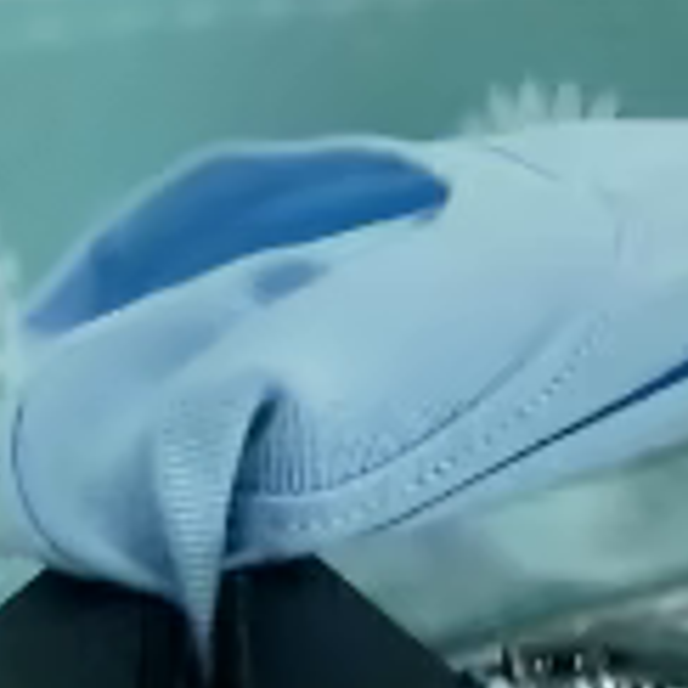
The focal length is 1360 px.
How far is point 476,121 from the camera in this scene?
63.2cm

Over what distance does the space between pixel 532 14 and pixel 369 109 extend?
0.105m

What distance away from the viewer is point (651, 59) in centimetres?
67.7

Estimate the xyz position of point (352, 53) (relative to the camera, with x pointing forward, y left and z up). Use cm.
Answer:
(61.7, -0.4, 13.2)

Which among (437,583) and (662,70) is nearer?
(437,583)

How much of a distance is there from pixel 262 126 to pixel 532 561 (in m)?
0.221

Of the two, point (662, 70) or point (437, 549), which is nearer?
point (437, 549)

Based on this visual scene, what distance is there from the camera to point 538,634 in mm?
583

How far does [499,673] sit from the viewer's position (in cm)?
57.0

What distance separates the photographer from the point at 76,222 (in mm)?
550

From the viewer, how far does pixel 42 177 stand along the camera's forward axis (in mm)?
548

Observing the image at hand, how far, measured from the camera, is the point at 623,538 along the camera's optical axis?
0.610 m

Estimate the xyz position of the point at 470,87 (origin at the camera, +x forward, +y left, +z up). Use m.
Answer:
(0.635, -0.058, 0.119)

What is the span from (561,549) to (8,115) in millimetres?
299

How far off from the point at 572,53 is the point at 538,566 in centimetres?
24.6

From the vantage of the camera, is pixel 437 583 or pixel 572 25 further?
pixel 572 25

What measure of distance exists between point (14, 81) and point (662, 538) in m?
0.345

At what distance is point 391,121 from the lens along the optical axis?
0.616 m

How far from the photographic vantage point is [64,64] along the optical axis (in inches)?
22.25

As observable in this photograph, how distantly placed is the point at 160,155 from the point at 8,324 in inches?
3.95

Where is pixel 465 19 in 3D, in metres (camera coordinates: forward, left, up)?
(0.644, -0.057, 0.153)
